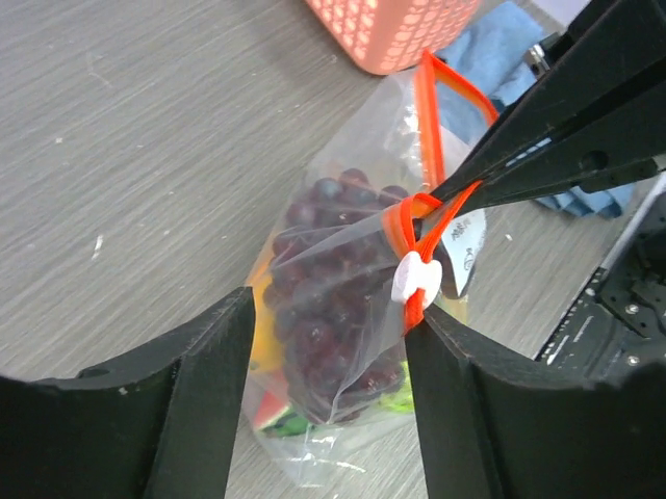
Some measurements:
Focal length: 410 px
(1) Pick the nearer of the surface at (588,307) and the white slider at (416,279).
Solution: the white slider at (416,279)
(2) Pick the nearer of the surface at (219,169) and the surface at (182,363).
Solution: the surface at (182,363)
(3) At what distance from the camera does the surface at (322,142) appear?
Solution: 454 millimetres
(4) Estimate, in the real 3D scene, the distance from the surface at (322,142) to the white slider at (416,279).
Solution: 353 millimetres
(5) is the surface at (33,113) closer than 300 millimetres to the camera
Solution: no
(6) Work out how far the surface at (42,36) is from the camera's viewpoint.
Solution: 438 millimetres
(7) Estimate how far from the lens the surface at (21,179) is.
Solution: 382 millimetres
